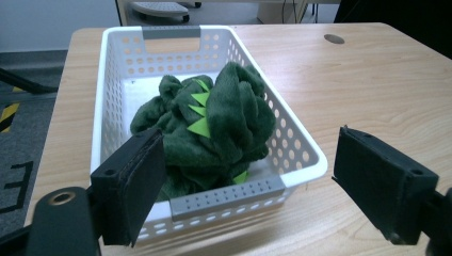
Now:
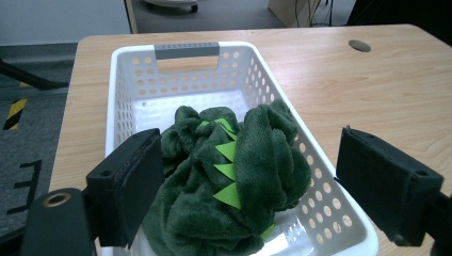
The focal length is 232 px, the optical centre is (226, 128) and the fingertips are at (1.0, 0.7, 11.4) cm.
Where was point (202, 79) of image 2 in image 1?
[185, 60]
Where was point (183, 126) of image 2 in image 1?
[166, 89]
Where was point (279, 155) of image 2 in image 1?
[245, 98]
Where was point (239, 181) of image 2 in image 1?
[208, 115]
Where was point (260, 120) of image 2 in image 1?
[229, 71]
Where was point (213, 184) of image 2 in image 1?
[188, 121]
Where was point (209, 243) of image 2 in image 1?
[186, 176]
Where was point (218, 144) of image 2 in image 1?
[193, 93]
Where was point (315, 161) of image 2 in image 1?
[280, 113]
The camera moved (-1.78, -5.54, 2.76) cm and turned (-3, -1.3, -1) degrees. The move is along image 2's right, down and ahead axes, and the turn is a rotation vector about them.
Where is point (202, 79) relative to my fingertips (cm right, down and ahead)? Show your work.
Same point in image 1: (185, 60)
Lens distortion: small
Corrected for the turn = (185, 60) rotated by (3, 1.3, 1) degrees = (191, 46)
Shift in y = 46 − 79 = -33 px
Pixels from centre = 46 − 128 = -82 px
Depth = (focal length × move down − pixels from centre × move ahead) ÷ shift = (232 × (-5.54) − (-82) × 2.76) ÷ (-33) = (-1285.28 − (-226.32)) ÷ (-33) = -1058.96 ÷ (-33) = 32.1 cm
Right of the camera = (x − centre x) × depth ÷ focal length = (202 − 226) × 32.1 ÷ 232 = -3.3 cm
Down from the camera = (y − centre y) × depth ÷ focal length = (79 − 128) × 32.1 ÷ 232 = -6.8 cm
Offset = (right, down, depth) − fingertips = (-3.3, -6.8, 32.1) − (1.0, 0.7, 11.4) = (-4.3, -7.5, 20.7) cm
Between the fingers? no
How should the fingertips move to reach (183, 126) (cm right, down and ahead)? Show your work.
Same point in image 1: (166, 89)
Lens distortion: small
Corrected for the turn = (166, 89) rotated by (3, 1.3, 1) degrees = (172, 76)
Shift in y = 76 − 126 = -50 px
Pixels from centre = 76 − 128 = -52 px
Depth = (focal length × move down − pixels from centre × move ahead) ÷ shift = (232 × (-5.54) − (-52) × 2.76) ÷ (-50) = (-1285.28 − (-143.52)) ÷ (-50) = -1141.76 ÷ (-50) = 22.8 cm
Right of the camera = (x − centre x) × depth ÷ focal length = (183 − 226) × 22.8 ÷ 232 = -4.2 cm
Down from the camera = (y − centre y) × depth ÷ focal length = (126 − 128) × 22.8 ÷ 232 = -0.2 cm
Offset = (right, down, depth) − fingertips = (-4.2, -0.2, 22.8) − (1.0, 0.7, 11.4) = (-5.2, -0.9, 11.4) cm
Between the fingers? no
